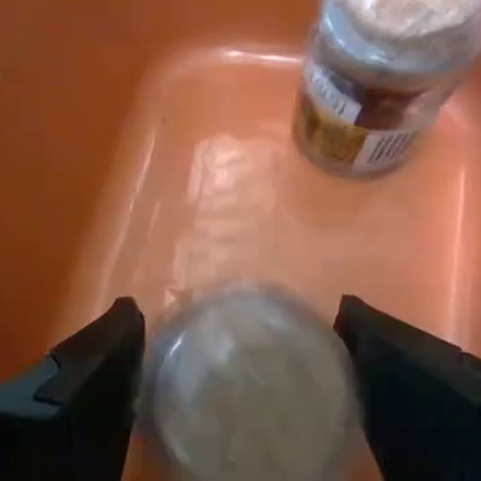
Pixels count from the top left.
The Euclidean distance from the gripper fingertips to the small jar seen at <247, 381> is 2 cm.
